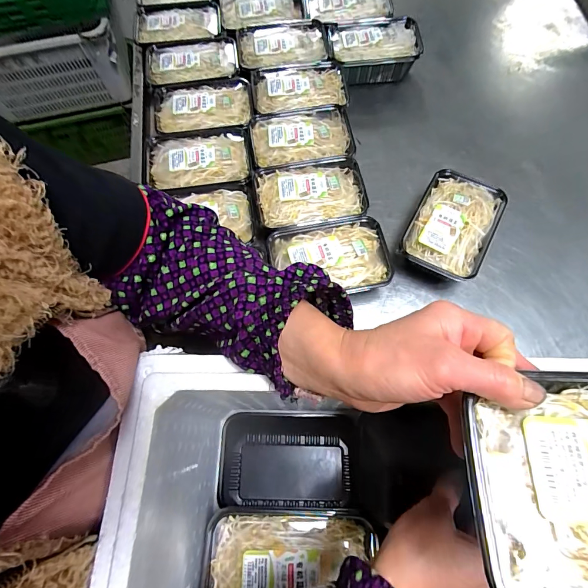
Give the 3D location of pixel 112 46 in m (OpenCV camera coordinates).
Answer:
(-0.607, -0.824, 1.161)

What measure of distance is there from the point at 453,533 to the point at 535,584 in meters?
0.104

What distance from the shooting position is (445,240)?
535mm

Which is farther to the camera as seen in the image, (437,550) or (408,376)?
(437,550)

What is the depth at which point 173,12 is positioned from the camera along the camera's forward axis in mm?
718

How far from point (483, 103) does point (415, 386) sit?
75.2 centimetres

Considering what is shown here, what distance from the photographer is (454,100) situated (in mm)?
718

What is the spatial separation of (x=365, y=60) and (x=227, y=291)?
659 mm

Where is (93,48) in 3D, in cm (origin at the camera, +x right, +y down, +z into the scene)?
(-65.4, -80.1, 113.7)

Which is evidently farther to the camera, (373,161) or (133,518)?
(373,161)

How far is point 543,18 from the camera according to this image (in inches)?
32.34

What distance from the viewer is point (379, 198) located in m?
0.646

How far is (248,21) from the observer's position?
72.5 cm

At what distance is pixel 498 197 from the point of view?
56.1 centimetres

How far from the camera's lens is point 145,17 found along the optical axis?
70.5 cm

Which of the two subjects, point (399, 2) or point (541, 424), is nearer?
point (541, 424)

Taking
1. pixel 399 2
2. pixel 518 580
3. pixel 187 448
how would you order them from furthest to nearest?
1. pixel 399 2
2. pixel 187 448
3. pixel 518 580

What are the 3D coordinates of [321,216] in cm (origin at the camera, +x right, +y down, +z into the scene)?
(4.4, -12.5, 56.4)

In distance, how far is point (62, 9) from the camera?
1.066m

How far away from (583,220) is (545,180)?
0.099 meters

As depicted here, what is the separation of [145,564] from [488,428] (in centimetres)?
25.9

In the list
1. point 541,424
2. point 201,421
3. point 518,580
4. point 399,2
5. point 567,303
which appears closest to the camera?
point 518,580

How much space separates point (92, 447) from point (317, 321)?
0.161 meters
